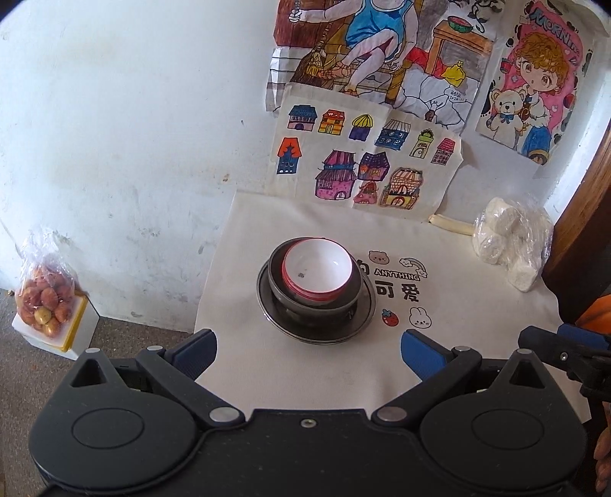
Let me know the depth of the spot at (x=384, y=184). Give it in cm.
54.3 cm

How far off is the spot at (x=361, y=296) from whoever took this picture in cm?
39.4 cm

Find the distance between the spot at (x=212, y=324) and the camera. Give it in cm.
34.2 cm

Checking: how far is the spot at (x=226, y=379) from my camera right now in cm?
30.2 cm

What's the distance from my viewpoint to the spot at (x=299, y=267) in cm?
36.7 cm

